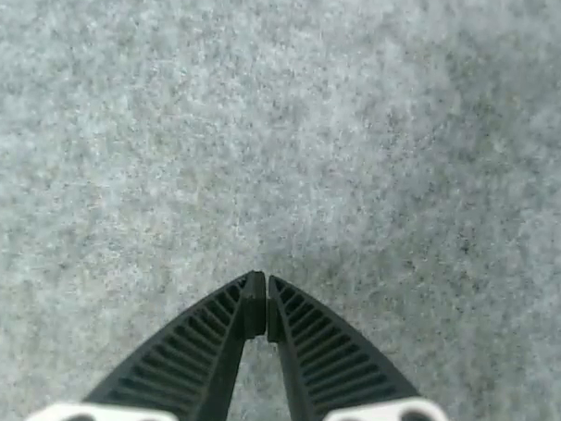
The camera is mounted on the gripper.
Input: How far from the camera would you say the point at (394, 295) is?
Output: Around 13.8 cm.
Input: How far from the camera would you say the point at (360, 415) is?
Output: Around 7.3 cm.
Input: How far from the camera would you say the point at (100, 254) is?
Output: Around 13.7 cm.
